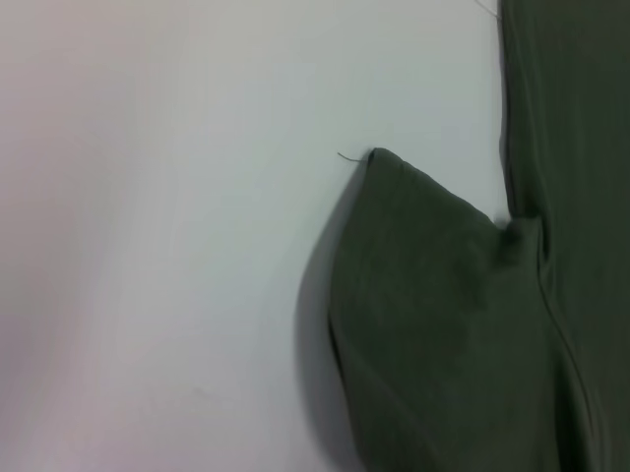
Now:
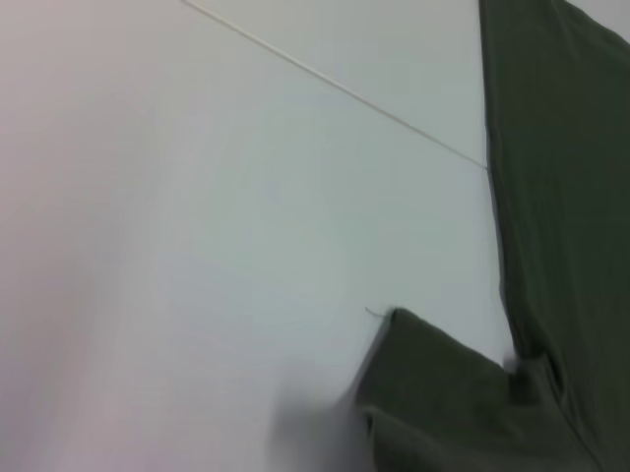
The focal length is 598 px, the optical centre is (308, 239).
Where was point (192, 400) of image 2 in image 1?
[125, 205]
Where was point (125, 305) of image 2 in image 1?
[42, 79]
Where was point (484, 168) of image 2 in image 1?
[494, 16]
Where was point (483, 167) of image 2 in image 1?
[493, 14]
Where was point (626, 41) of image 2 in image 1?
out of view
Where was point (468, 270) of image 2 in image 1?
[464, 121]
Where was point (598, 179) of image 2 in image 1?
[611, 52]
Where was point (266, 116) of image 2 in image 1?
out of view
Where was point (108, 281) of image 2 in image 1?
[21, 48]
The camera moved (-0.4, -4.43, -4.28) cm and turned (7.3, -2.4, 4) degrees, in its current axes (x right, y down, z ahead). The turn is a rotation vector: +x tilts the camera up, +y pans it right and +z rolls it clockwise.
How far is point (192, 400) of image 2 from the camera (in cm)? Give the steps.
In image 1: (125, 205)
Lens distortion: small
Corrected for the turn = (125, 205) rotated by (-7.3, 2.4, -4) degrees = (152, 293)
Shift in y = 293 - 400 = -107 px
Pixels from centre = 293 - 239 = 54 px
Depth = (focal length * move down - pixels from centre * move ahead) / shift = (598 * (-4.43) - 54 * (-4.28)) / (-107) = (-2649.14 - (-231.12)) / (-107) = -2418.02 / (-107) = 22.6 cm
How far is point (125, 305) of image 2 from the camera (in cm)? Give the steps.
In image 1: (42, 79)
Lens distortion: small
Corrected for the turn = (42, 79) rotated by (-7.3, 2.4, -4) degrees = (70, 178)
Shift in y = 178 - 305 = -127 px
Pixels from centre = 178 - 239 = -61 px
Depth = (focal length * move down - pixels from centre * move ahead) / shift = (598 * (-4.43) - (-61) * (-4.28)) / (-127) = (-2649.14 - 261.08) / (-127) = -2910.22 / (-127) = 22.9 cm
